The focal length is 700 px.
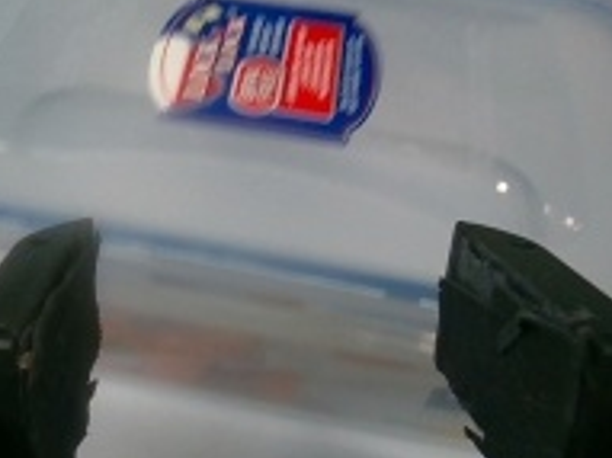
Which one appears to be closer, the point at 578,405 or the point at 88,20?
the point at 578,405

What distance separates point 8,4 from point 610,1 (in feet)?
0.552

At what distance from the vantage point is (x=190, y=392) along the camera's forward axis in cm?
18.8

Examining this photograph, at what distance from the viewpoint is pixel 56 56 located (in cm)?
17.4

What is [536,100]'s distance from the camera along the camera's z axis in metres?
0.186

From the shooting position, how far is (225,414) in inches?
7.32

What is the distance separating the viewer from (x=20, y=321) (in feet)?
0.226

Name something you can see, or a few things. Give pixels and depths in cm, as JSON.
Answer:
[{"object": "box", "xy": [277, 100], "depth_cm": 15.8}]

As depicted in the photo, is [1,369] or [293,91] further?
[293,91]

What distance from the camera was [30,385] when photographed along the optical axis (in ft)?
0.219

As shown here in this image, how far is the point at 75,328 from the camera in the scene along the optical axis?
8.3 cm

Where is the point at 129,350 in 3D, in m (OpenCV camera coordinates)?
(-0.046, 0.032, 0.177)

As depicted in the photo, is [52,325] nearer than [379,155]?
Yes

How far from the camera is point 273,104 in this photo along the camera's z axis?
0.157m

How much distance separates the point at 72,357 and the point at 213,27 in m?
0.112

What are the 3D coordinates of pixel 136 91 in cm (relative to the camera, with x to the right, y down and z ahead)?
(-4.2, -3.4, 16.8)

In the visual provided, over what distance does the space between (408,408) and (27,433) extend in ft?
0.428
